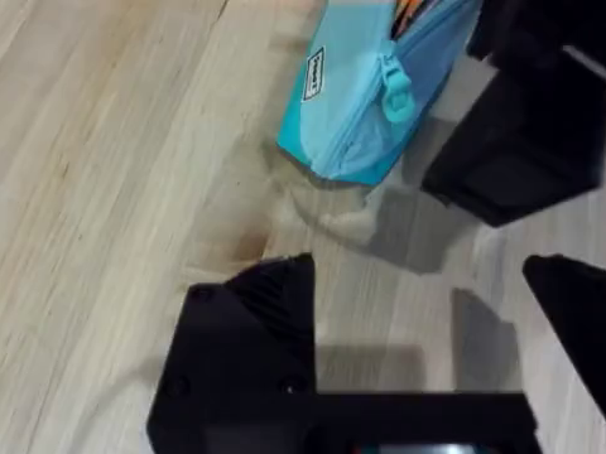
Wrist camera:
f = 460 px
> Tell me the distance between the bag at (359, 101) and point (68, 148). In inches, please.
8.1 inches.
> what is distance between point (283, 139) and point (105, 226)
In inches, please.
5.2 inches.
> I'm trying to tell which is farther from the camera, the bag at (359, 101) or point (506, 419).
The bag at (359, 101).
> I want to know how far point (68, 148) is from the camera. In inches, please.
12.8 inches.
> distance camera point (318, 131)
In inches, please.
10.9 inches.
